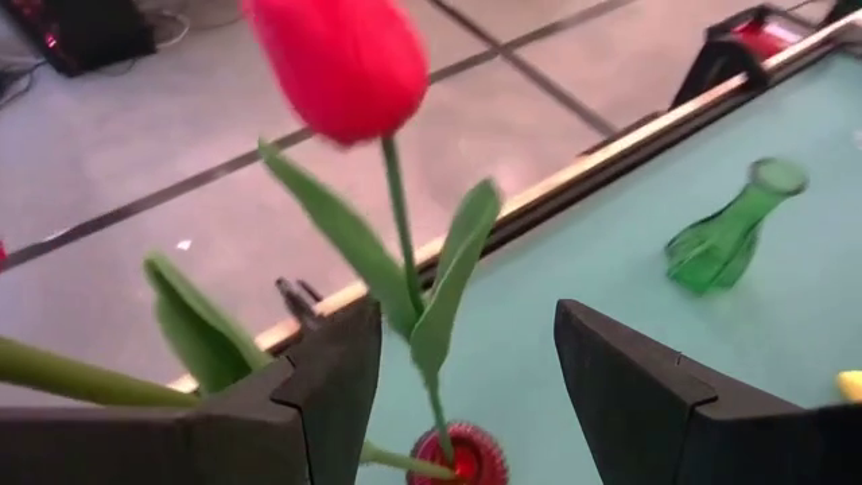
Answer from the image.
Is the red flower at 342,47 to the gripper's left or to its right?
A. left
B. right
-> A. left
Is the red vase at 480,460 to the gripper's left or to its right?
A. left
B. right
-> B. right
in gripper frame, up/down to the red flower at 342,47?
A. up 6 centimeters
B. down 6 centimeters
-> A. up 6 centimeters
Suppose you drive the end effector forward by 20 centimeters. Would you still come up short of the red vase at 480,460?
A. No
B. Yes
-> A. No
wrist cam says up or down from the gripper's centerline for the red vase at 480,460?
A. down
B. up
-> A. down
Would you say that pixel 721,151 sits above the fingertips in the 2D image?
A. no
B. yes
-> B. yes
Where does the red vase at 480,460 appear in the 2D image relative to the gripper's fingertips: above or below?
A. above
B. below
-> B. below
